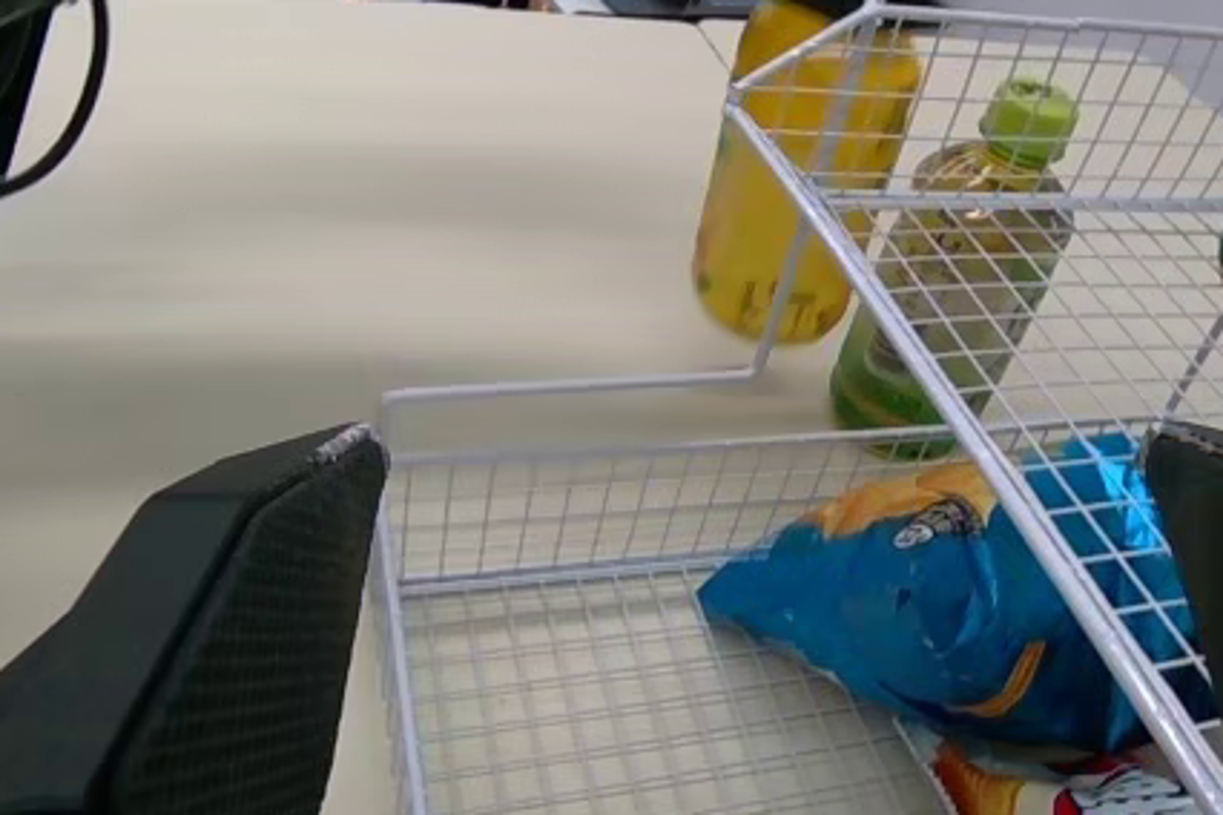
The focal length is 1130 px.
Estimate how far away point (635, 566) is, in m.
0.373
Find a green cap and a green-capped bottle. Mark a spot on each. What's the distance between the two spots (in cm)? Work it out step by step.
Green cap: at (1029, 121), depth ≈ 36.5 cm
Green-capped bottle: at (963, 271), depth ≈ 38.2 cm
Offset in the image plane ≈ 5.1 cm
Depth offset = 38.2 − 36.5 = 1.7 cm
Total distance = √(offset in the image plane² + depth offset²) = √(5.1² + 1.7²) = 5.4 cm
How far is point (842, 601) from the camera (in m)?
0.287
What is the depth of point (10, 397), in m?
0.377
